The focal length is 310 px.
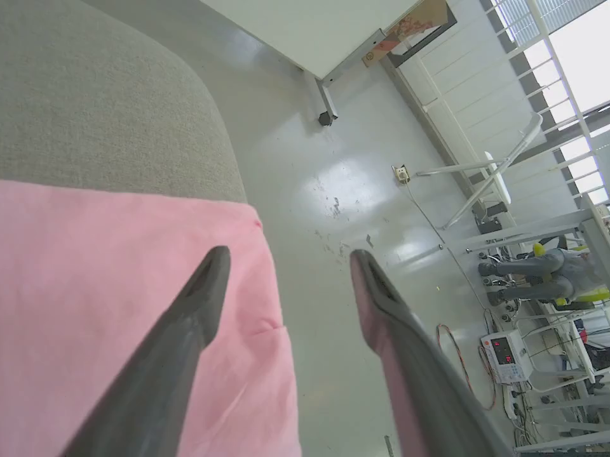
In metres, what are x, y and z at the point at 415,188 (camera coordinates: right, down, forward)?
(0.669, -0.240, 1.952)

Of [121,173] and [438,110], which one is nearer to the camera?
[121,173]

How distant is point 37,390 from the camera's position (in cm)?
12.5

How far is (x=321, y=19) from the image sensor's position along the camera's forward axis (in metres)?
1.028

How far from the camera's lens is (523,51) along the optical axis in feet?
8.097

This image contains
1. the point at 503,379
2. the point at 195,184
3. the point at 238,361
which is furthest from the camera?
the point at 503,379

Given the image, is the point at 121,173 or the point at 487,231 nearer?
the point at 121,173

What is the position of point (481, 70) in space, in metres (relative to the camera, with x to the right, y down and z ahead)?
(1.430, -1.288, 2.617)

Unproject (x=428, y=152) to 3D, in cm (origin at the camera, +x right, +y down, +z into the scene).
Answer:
(98.9, -61.5, 259.3)

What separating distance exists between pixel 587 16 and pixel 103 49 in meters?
3.286

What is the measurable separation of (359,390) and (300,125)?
36.36 inches

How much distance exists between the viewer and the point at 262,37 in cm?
103.1

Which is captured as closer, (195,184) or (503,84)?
(195,184)

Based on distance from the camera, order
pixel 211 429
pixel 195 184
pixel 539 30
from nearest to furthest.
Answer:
1. pixel 211 429
2. pixel 195 184
3. pixel 539 30

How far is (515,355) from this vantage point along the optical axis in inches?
69.16

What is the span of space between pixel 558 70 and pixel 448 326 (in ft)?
7.482

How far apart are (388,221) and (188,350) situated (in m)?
1.471

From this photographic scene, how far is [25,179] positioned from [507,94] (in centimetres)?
324.7

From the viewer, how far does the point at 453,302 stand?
1691 millimetres

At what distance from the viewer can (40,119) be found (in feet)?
0.555

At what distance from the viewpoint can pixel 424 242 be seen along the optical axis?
171.7 cm

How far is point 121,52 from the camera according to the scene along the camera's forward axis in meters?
0.243

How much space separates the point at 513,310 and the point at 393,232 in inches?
63.16
